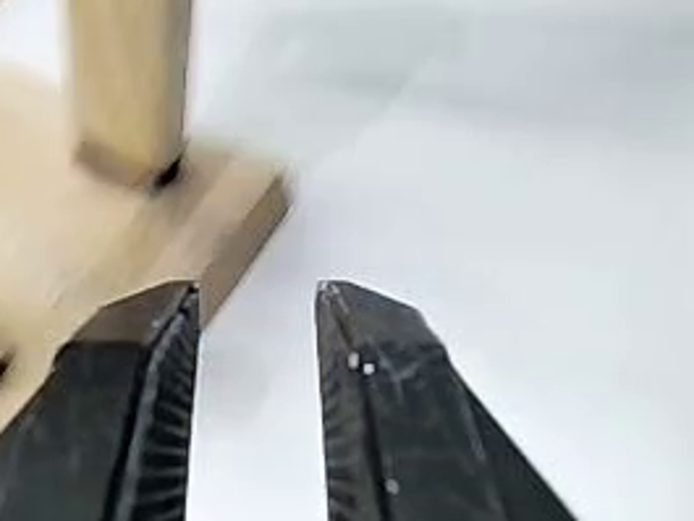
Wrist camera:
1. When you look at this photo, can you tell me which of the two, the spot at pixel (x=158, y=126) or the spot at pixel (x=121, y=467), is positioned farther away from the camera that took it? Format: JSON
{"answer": "spot at pixel (x=158, y=126)"}
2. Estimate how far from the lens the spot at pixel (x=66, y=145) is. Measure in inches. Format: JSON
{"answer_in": 11.1}
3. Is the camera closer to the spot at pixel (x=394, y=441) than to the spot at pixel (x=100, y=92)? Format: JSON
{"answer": true}
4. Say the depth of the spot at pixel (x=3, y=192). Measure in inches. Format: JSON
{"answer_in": 10.6}
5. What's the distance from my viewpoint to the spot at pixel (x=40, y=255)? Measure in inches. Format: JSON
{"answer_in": 10.0}
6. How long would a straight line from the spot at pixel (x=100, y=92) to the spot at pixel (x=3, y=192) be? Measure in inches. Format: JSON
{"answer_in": 2.2}
